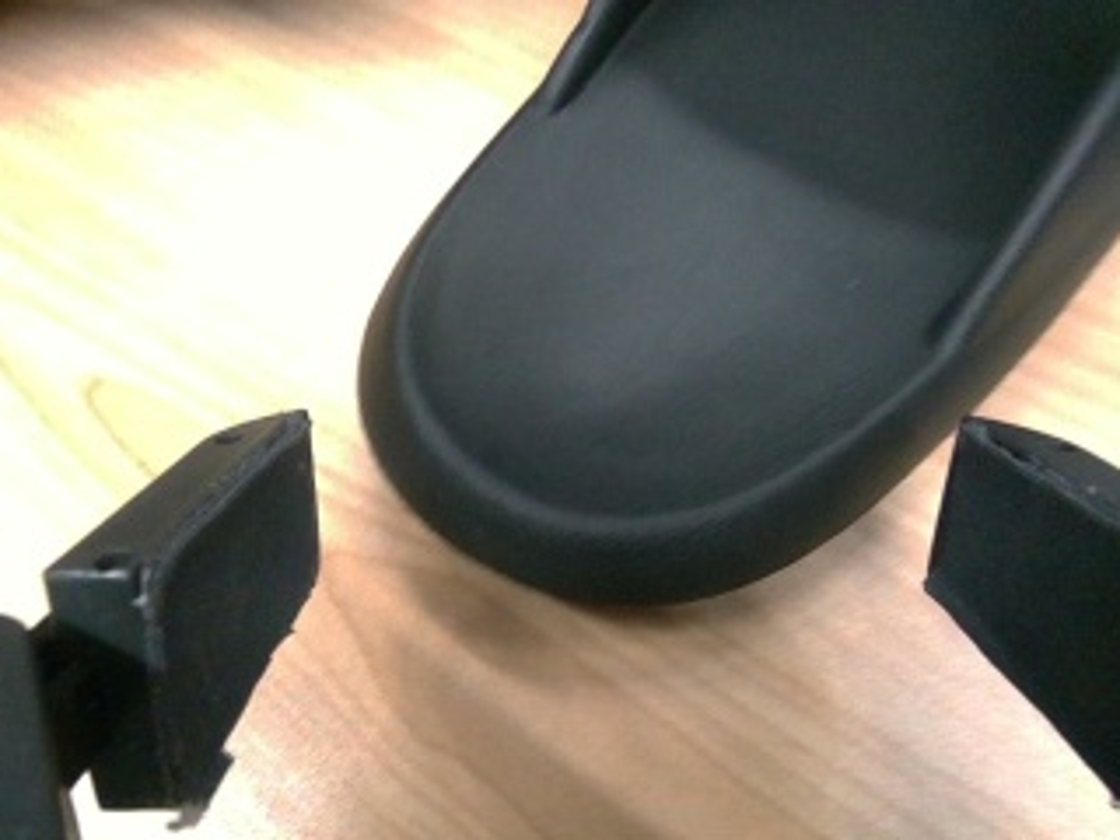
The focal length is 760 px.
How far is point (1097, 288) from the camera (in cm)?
15.6
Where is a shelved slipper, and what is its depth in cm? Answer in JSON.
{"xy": [789, 211], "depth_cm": 13.7}
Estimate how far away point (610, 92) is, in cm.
15.3
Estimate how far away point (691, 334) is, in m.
0.13
